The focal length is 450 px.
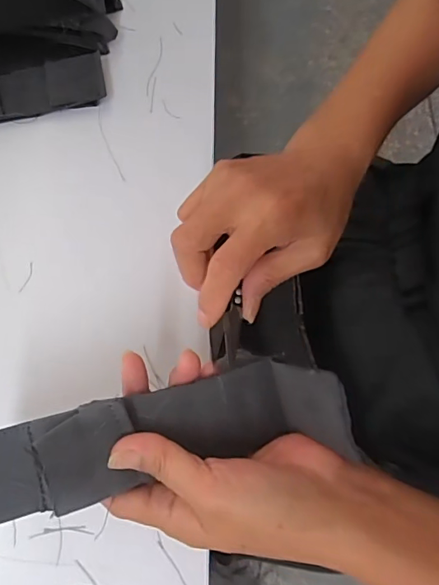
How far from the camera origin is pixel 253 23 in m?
1.299

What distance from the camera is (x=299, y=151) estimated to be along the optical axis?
276 millimetres

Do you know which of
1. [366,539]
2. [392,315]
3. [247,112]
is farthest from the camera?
[247,112]

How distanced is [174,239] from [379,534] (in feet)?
0.513

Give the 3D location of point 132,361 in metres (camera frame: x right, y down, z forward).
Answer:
(-0.050, 0.035, 0.252)

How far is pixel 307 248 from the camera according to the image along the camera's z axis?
0.845ft

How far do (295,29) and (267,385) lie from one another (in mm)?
1449

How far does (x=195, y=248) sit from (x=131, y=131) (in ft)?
0.689

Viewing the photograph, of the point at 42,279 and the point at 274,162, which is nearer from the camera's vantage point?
the point at 274,162

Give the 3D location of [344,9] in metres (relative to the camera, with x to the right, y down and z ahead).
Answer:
(0.378, -0.883, 1.373)

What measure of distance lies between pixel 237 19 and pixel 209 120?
1088 mm

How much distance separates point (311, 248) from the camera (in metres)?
0.257

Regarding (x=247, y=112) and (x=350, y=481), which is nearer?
(x=350, y=481)

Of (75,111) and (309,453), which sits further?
(75,111)

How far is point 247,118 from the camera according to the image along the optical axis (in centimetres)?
132.0

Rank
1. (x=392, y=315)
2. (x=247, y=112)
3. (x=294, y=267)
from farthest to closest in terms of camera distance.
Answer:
(x=247, y=112) > (x=392, y=315) > (x=294, y=267)

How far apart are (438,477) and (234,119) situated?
3.805ft

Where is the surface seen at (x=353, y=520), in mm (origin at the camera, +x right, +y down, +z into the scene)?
(52, 93, 227)

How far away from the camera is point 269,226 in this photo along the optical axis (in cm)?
23.0

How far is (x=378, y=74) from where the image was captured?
30.3 cm

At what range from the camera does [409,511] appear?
24.8cm

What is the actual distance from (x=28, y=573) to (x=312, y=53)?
1454 mm

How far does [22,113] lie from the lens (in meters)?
0.356
